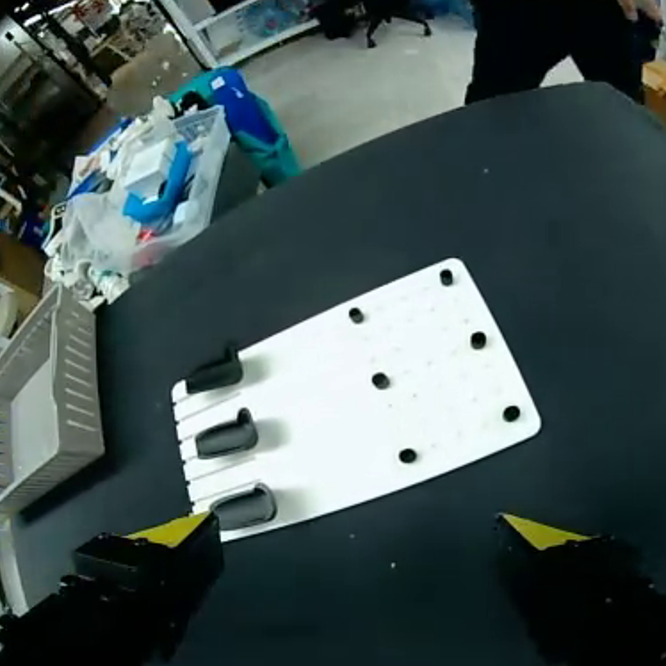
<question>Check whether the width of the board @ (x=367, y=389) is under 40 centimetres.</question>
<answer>Yep.</answer>
